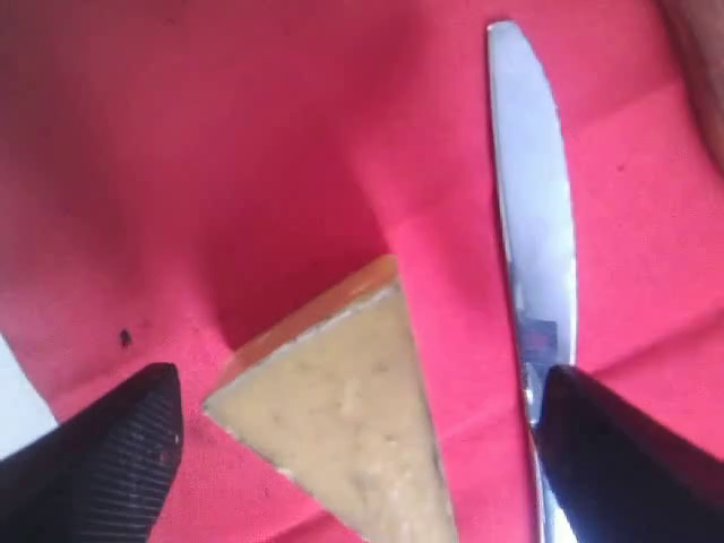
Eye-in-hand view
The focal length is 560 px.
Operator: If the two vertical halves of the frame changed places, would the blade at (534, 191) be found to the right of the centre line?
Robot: No.
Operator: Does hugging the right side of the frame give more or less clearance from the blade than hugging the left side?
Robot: Less.
